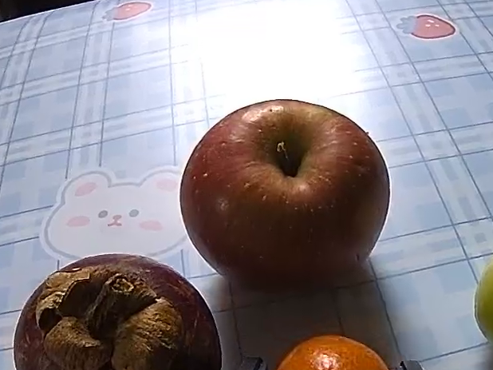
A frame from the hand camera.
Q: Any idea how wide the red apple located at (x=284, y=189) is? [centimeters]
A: 6.4
